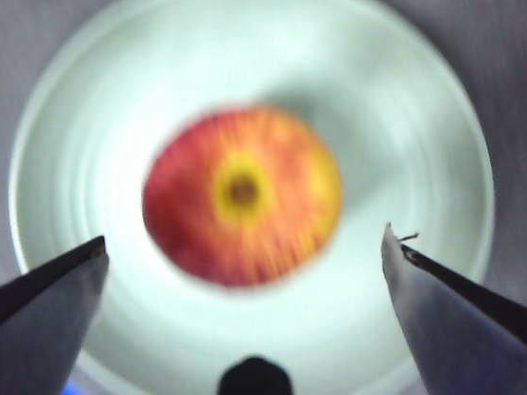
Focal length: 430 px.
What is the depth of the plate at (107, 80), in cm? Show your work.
Physical span ≈ 20.8 cm
Edge pixels: (10, 179), (492, 179)
Span in the image = 492 − 10 = 482 px
Depth = focal length × physical span ÷ span in the image = 430 × 20.8 ÷ 482 = 18.6 cm
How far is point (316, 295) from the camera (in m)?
0.20
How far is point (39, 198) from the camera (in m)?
0.20
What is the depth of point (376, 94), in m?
0.19
